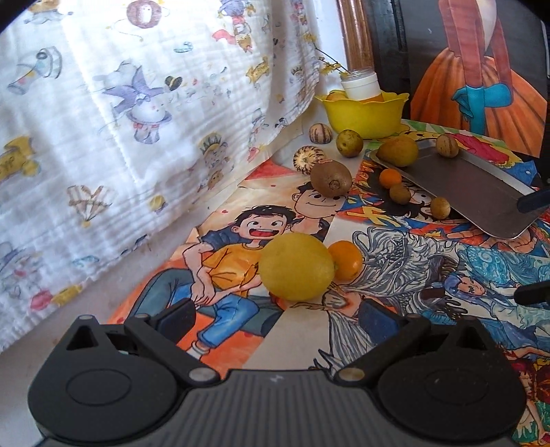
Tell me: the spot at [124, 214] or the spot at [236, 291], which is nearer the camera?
The nearer to the camera, of the spot at [124, 214] and the spot at [236, 291], is the spot at [124, 214].

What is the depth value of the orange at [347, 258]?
In this image, the depth of the orange at [347, 258] is roughly 211 mm.

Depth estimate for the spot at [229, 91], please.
The z-distance from the camera to the spot at [229, 91] is 239 mm.

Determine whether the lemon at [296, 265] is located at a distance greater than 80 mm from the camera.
yep

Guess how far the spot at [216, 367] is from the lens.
The depth of the spot at [216, 367] is 163 mm.

